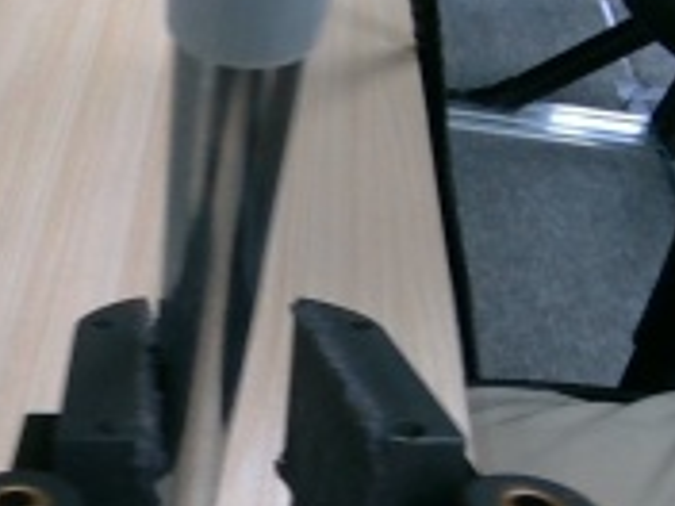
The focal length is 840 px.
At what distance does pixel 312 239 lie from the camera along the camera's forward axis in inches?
11.32

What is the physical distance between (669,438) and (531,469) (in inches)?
2.39

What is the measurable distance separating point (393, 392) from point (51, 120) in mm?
249

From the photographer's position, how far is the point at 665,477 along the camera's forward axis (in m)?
0.334

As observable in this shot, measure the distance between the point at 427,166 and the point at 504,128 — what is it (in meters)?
1.155

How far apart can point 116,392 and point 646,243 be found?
1.326m

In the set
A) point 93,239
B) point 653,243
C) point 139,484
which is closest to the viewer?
point 139,484

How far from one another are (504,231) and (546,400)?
0.932 m

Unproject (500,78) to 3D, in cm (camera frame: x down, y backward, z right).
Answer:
(-29.6, -155.0, 26.5)

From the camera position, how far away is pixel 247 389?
0.240m

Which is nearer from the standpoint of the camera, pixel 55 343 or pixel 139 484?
pixel 139 484

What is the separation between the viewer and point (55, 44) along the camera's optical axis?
33.1cm

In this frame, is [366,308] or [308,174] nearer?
[366,308]

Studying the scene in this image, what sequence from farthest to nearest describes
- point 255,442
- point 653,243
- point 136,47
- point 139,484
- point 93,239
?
1. point 653,243
2. point 136,47
3. point 93,239
4. point 255,442
5. point 139,484

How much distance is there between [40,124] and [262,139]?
249 mm

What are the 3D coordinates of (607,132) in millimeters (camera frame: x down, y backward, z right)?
(-189, -1477, 416)

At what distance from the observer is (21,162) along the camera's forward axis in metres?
0.282

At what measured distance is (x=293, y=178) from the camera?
0.306m

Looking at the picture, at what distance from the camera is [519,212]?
1.319 m

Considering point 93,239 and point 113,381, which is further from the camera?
point 93,239

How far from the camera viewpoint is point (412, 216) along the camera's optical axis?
30.6cm

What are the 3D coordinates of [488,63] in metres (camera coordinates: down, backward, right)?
(-0.328, -1.574, 0.249)

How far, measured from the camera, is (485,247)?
4.110 feet
